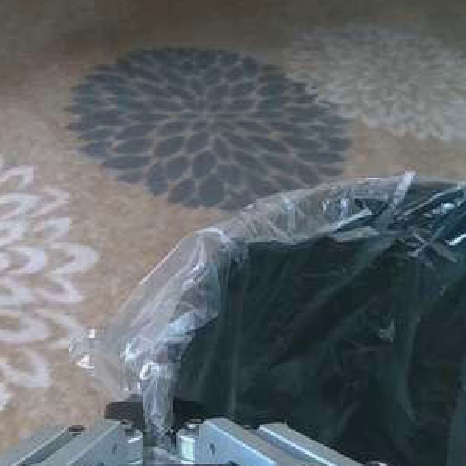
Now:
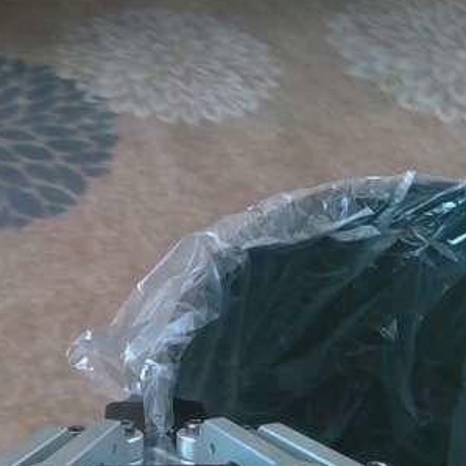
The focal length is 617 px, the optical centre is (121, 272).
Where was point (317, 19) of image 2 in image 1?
out of view
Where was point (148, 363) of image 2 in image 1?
moved
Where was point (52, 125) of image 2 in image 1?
[285, 122]
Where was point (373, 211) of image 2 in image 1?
moved
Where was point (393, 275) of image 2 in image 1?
moved
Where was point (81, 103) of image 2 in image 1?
[312, 106]
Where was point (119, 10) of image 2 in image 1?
[341, 23]
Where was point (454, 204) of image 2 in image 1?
moved
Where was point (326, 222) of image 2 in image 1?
moved
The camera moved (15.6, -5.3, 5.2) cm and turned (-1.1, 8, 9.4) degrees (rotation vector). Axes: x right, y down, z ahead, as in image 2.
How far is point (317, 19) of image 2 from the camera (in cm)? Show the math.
Same point in image 1: out of view, so can't triangulate
Depth ≈ 105.3 cm
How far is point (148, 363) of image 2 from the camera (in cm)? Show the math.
Same point in image 1: it moved, so can't triangulate
Depth ≈ 17.1 cm
